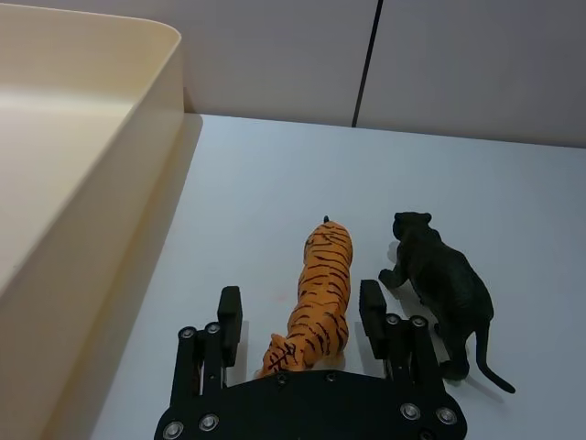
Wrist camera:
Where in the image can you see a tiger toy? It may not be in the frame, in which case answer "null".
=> (322, 274)
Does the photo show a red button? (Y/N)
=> N
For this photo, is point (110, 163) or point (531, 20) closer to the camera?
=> point (110, 163)
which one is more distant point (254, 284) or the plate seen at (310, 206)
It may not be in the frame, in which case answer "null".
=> null
